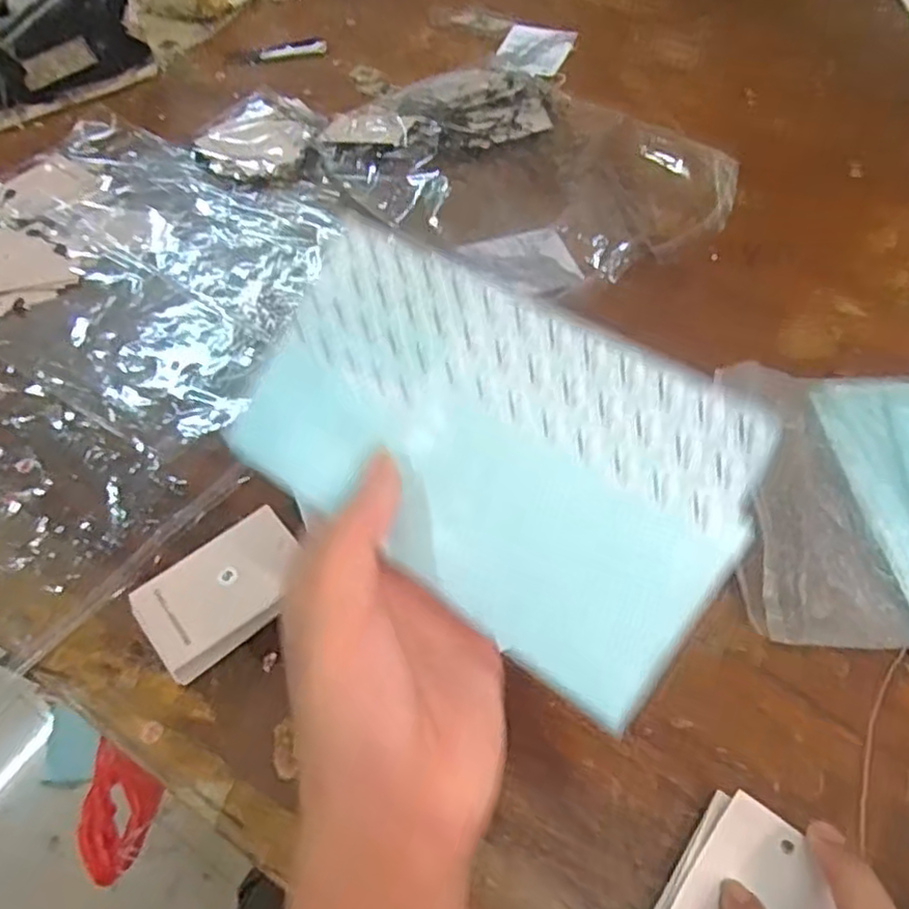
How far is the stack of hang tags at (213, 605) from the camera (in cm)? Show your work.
Edge pixels: (147, 640), (297, 543)
Real span ≈ 9.0 cm
Span in pixels = √((297 − 147)² + (640 − 543)²) = 179 px
Focal length ≈ 710 px
Distance from the camera = focal length × real span ÷ span in pixels = 710 × 9.0 ÷ 179 = 35.7 cm
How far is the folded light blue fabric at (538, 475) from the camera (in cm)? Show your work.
Edge pixels: (277, 339), (722, 586)
Real span ≈ 15.6 cm
Span in pixels = √((722 − 277)² + (586 − 339)²) = 509 px
Distance from the camera = focal length × real span ÷ span in pixels = 710 × 15.6 ÷ 509 = 21.8 cm
